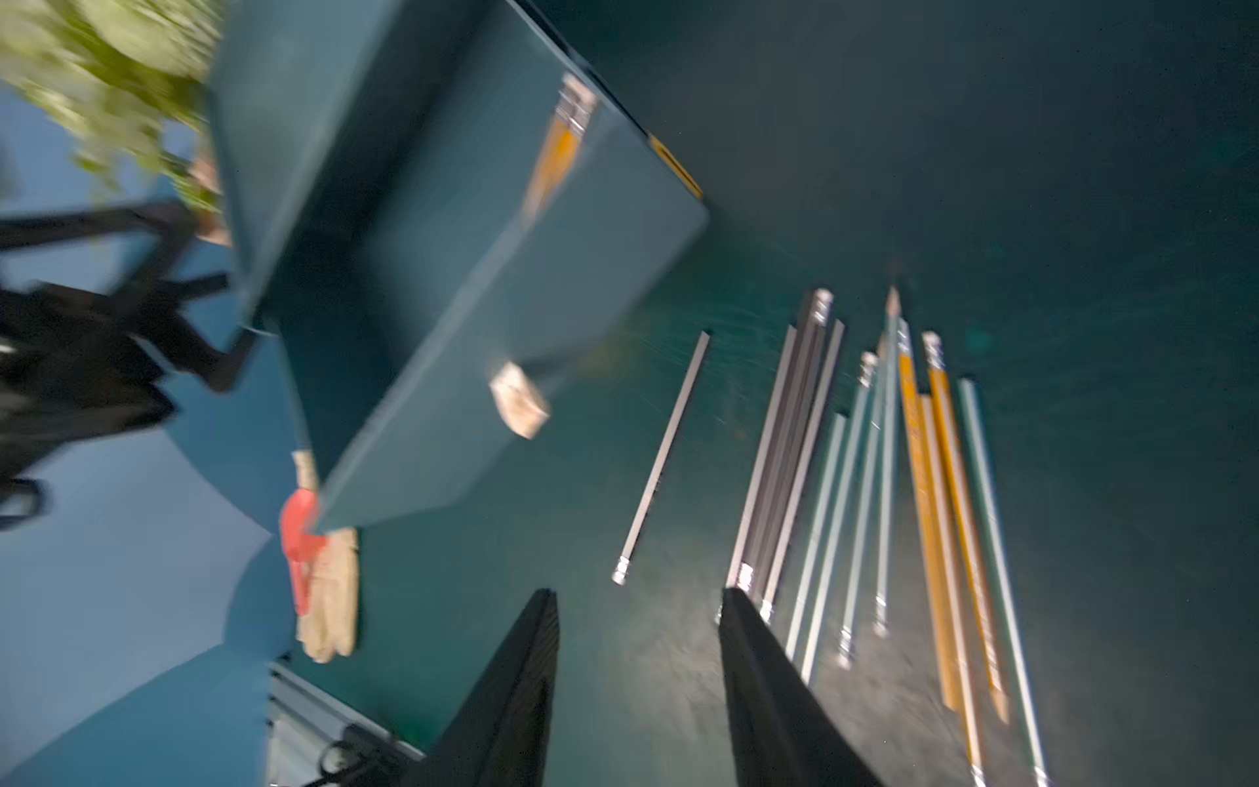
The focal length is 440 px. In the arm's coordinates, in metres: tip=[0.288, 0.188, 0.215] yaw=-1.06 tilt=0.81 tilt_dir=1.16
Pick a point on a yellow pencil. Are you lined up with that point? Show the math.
Yellow pencil: at (946, 424)
Spot straight below the gripper: (823, 517)
Error right in the image ≈ 0.064 m
Error up in the image ≈ 0.050 m
Image right, in the arm's axes = (cos(yaw), sin(yaw)) = (cos(-1.06), sin(-1.06)) = (0.489, -0.872)
Image up, in the arm's axes = (-sin(yaw), cos(yaw)) = (0.872, 0.489)
Move = error right × image right + error up × image up = 0.064 × (0.489, -0.872) + 0.050 × (0.872, 0.489) = (0.075, -0.031) m
New position = tip + move = (0.288, 0.188) + (0.075, -0.031) = (0.363, 0.157) m
Distance to move = √(0.075² + (-0.031)²) = 0.081 m
Lined up (within 0.02 m)? 0.081 ≥ 0.02, so no
